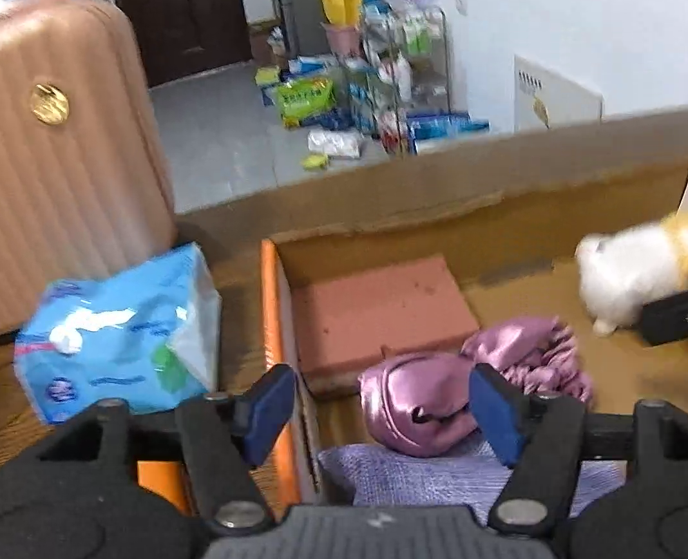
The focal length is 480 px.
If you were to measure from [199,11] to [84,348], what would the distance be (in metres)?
4.451

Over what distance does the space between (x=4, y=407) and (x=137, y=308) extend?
0.168 m

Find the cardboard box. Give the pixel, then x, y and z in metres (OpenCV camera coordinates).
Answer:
[272, 316], at (-0.034, 0.018, 0.229)

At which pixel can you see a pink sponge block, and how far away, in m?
(386, 309), 0.277 m

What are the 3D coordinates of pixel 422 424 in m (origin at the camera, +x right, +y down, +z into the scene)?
(0.033, 0.063, 0.199)

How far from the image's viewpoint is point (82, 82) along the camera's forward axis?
259 millimetres

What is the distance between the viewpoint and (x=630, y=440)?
0.267ft

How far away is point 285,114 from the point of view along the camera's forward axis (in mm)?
2574

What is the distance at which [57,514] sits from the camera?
0.178 ft

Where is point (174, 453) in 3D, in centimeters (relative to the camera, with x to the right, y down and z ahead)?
(-3.7, 3.7, 9.4)

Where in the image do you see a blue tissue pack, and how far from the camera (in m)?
[120, 335], 0.262 m

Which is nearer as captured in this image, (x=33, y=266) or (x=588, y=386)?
(x=588, y=386)

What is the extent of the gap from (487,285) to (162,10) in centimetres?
449.8

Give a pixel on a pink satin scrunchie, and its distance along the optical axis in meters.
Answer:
(449,379), 0.209 meters

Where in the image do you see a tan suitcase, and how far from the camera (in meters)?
[11, 186], 0.278 meters

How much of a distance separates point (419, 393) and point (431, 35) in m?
1.854

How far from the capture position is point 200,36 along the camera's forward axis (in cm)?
390.3

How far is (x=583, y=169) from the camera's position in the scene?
1.412 feet

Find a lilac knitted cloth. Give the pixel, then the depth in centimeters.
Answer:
(417, 476), 18.6 centimeters

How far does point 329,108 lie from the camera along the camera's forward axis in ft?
8.318

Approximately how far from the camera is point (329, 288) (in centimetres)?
29.7

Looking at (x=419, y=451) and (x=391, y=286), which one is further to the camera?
(x=391, y=286)

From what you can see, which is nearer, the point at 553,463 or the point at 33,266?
the point at 553,463
